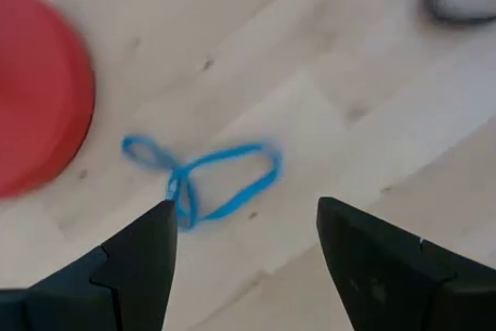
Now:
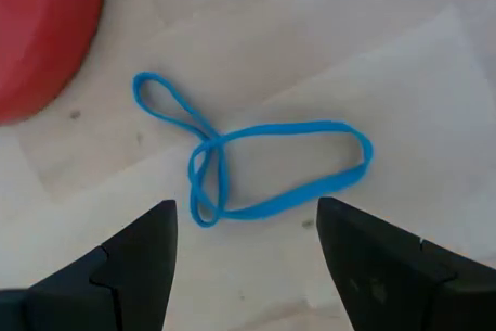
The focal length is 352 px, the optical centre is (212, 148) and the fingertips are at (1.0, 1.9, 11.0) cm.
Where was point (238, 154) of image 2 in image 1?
[198, 178]
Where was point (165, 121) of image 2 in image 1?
[146, 165]
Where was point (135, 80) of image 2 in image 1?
[123, 143]
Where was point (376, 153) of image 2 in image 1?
[281, 161]
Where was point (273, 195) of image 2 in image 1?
[227, 200]
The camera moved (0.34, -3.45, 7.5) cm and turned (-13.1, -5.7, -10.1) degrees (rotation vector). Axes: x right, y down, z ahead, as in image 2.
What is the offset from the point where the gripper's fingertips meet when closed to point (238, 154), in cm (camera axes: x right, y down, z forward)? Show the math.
Match in image 1: (198, 178)
Lens distortion: small
Without the rotation = (198, 178) rotated by (13.1, 5.7, 10.1) degrees = (235, 98)
Shift in y = 98 - 154 = -56 px
Pixels from centre = 98 - 148 = -50 px
Depth = (focal length · move down - pixels from centre · move ahead) / shift = (352 · (-3.45) - (-50) · 7.5) / (-56) = (-1214.4 - (-375)) / (-56) = -839.4 / (-56) = 15.0 cm
Right of the camera = (x - centre x) · depth / focal length = (238 - 212) · 15.0 / 352 = 1.1 cm
Down from the camera = (y - centre y) · depth / focal length = (154 - 148) · 15.0 / 352 = 0.3 cm
From the fingertips = (right, down, depth) - fingertips = (1.1, 0.3, 15.0) - (1.0, 1.9, 11.0) = (0.1, -1.6, 4.0) cm
Between the fingers? no
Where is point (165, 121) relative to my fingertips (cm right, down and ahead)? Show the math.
Match in image 1: (146, 165)
Lens distortion: small
Without the rotation = (146, 165) rotated by (13.1, 5.7, 10.1) degrees = (186, 76)
Shift in y = 76 - 121 = -45 px
Pixels from centre = 76 - 148 = -72 px
Depth = (focal length · move down - pixels from centre · move ahead) / shift = (352 · (-3.45) - (-72) · 7.5) / (-45) = (-1214.4 - (-540)) / (-45) = -674.4 / (-45) = 15.0 cm
Right of the camera = (x - centre x) · depth / focal length = (165 - 212) · 15.0 / 352 = -2.0 cm
Down from the camera = (y - centre y) · depth / focal length = (121 - 148) · 15.0 / 352 = -1.2 cm
From the fingertips = (right, down, depth) - fingertips = (-2.0, -1.2, 15.0) - (1.0, 1.9, 11.0) = (-3.0, -3.1, 4.0) cm
Between the fingers? no
